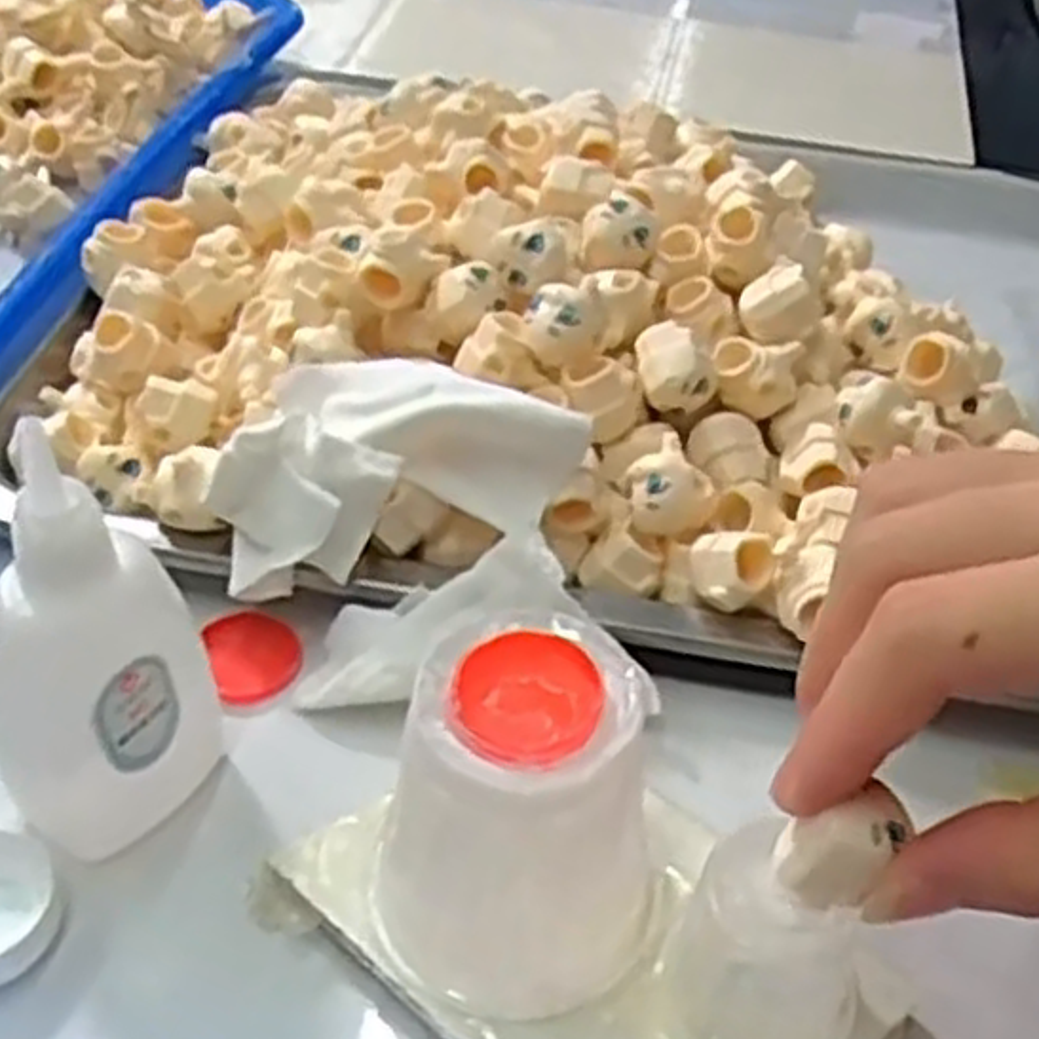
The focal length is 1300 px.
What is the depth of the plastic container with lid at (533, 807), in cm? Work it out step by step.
Edge pixels: (526, 609), (515, 1021)
Actual size ≈ 7.6 cm
Size in the image = √((526 − 515)² + (1021 − 609)²) = 412 px
Distance = focal length × actual size ÷ size in the image = 1300 × 7.6 ÷ 412 = 24.0 cm
